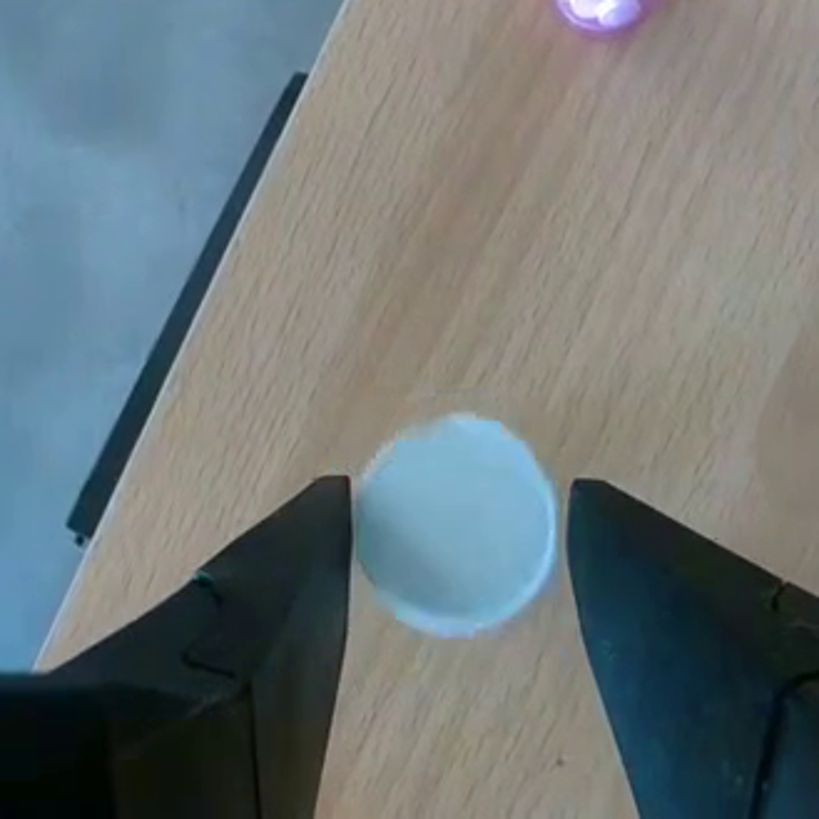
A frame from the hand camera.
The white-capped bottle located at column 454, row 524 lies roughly 1 centimetre from the fingertips.
